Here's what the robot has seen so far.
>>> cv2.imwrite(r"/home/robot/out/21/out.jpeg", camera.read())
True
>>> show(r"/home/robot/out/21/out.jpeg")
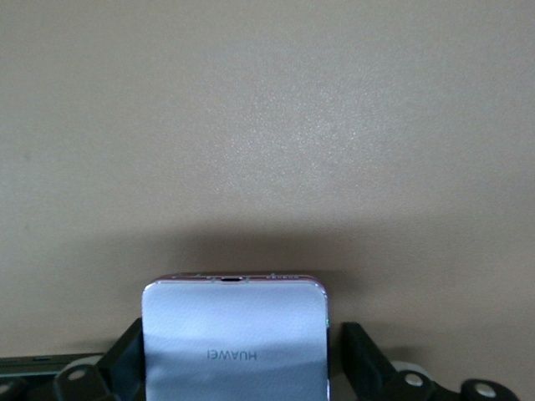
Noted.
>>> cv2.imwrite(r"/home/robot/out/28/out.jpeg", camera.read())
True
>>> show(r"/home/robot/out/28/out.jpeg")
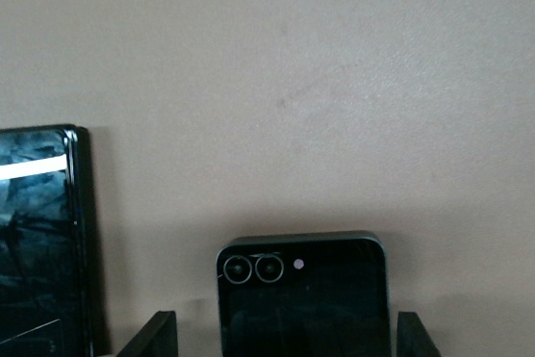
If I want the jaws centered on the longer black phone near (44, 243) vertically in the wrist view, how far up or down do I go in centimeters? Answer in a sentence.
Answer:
The end-effector-frame vertical offset from the gripper line to the longer black phone near (44, 243) comes out to 3.5 centimetres up.
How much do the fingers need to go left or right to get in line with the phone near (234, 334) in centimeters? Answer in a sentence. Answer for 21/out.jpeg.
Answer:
The left-right offset of the phone near (234, 334) with respect to the end effector is 0.3 centimetres left.
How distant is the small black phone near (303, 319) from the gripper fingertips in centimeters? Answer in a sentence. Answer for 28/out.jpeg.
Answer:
Measured from the fingertips, the small black phone near (303, 319) is 1.6 centimetres away.
